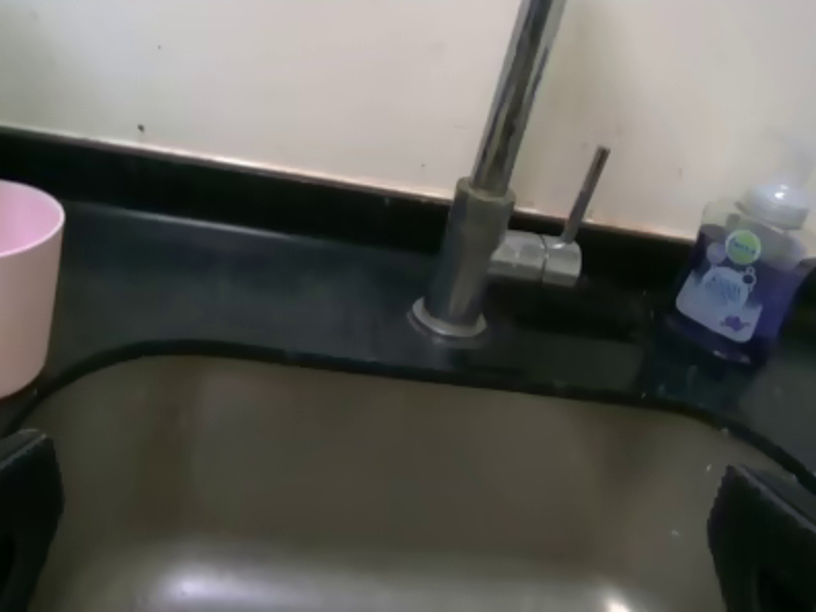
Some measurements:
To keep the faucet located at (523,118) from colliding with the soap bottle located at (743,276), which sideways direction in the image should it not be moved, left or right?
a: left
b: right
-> b
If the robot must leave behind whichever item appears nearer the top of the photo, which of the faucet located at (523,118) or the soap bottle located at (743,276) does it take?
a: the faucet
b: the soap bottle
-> b
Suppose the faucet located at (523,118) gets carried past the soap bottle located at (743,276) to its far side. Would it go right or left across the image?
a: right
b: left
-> a
